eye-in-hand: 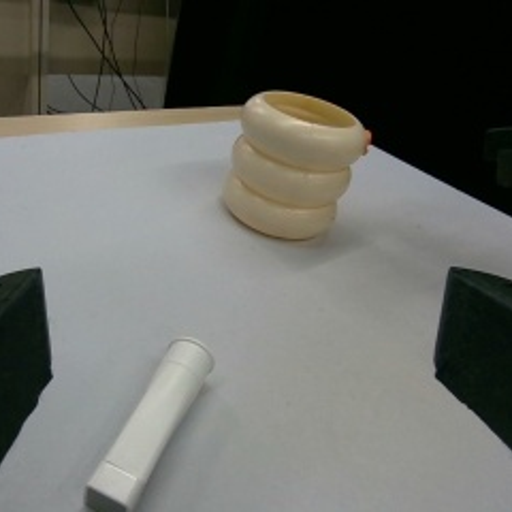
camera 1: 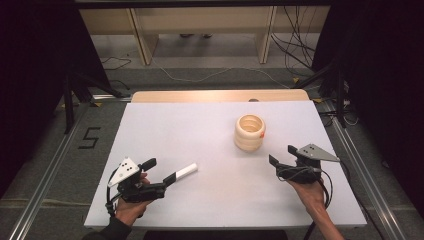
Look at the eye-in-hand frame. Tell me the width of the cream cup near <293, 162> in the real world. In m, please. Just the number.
0.097
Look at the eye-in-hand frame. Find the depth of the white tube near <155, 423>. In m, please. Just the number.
0.206
